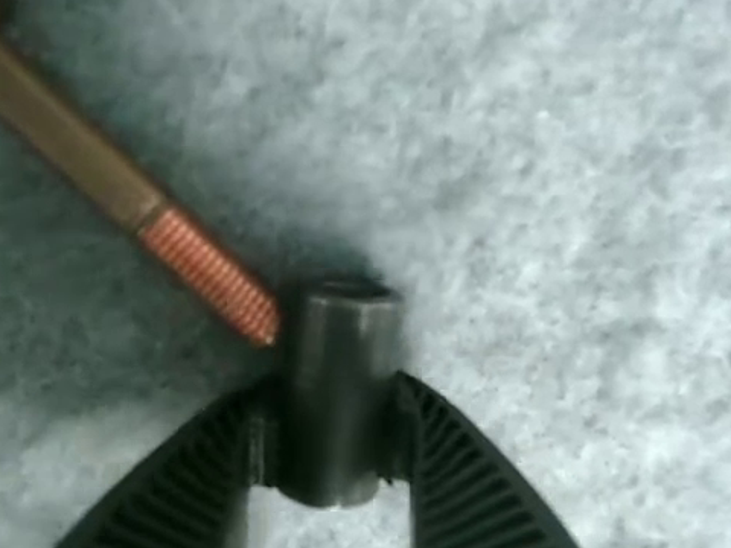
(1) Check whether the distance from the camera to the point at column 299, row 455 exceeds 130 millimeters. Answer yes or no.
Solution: no
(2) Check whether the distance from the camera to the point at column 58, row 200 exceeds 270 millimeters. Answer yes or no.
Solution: no
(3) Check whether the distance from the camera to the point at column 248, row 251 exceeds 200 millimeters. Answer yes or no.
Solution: no
